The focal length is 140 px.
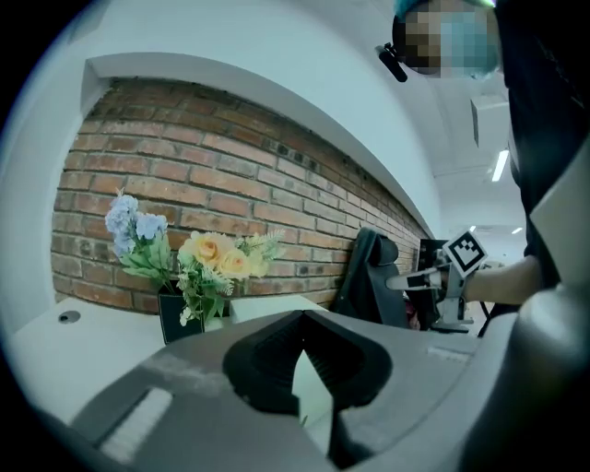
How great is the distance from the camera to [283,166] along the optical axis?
1.448 feet

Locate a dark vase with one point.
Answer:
[176,318]

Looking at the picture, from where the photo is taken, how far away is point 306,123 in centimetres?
41.4

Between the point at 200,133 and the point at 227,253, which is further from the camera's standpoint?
the point at 200,133

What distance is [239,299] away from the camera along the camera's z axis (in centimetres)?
36.9

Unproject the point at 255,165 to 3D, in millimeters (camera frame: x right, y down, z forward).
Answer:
(-130, -223, 390)

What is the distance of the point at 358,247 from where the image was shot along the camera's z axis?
560 mm

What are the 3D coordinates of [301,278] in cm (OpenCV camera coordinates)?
(1.4, 14.9, 49.0)

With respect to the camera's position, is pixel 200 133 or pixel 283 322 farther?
pixel 200 133

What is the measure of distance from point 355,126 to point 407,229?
3.973 ft

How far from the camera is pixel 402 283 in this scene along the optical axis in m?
0.202

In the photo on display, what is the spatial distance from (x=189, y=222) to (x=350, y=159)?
74.0 centimetres

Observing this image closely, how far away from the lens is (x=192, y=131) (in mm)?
279

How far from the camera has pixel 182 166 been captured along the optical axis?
0.916 feet

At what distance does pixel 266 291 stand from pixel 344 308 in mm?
332

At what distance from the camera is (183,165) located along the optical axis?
28.2 centimetres

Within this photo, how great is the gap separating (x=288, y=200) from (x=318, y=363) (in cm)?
43.5

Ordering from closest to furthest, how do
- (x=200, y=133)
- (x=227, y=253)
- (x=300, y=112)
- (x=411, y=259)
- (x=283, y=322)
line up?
(x=283, y=322) → (x=227, y=253) → (x=200, y=133) → (x=300, y=112) → (x=411, y=259)
